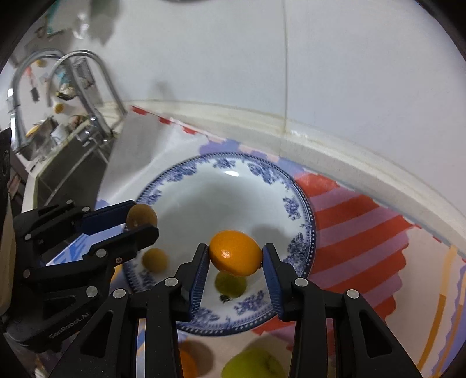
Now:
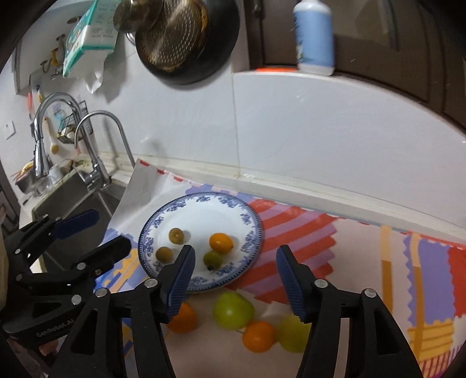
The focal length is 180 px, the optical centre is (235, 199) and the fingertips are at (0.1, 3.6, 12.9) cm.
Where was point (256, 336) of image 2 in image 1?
out of view
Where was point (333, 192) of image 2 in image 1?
[416, 187]
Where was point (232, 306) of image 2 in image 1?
out of view
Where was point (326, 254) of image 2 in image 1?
[394, 280]
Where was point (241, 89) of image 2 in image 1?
out of view
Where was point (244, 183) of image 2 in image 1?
[291, 146]
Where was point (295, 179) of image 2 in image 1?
[371, 154]
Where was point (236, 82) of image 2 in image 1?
out of view
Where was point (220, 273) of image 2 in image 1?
[240, 308]
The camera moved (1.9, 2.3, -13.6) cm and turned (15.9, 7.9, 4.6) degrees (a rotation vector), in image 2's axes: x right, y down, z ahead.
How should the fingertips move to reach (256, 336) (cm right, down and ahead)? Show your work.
Match in image 1: out of view, so can't triangulate
Depth: about 15.0 cm
Right of the camera: about 2.2 cm
Down from the camera: about 14.6 cm
From the fingertips = (right, down, depth) - fingertips = (2.2, 14.6, 15.0) - (0.1, 3.6, 12.9) = (2.1, 11.0, 2.1) cm
Is that point where the fingertips would close? no
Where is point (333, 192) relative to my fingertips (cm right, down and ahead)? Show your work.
Match in image 1: (416, 187)
Lens distortion: too large to triangulate
Depth: about 29.5 cm
Right of the camera: about 18.0 cm
Down from the camera: about -1.3 cm
From the fingertips = (right, down, depth) - fingertips = (18.0, -1.3, 29.5) - (0.1, 3.6, 12.9) = (17.9, -4.9, 16.6) cm
Is that point where the fingertips would close? no
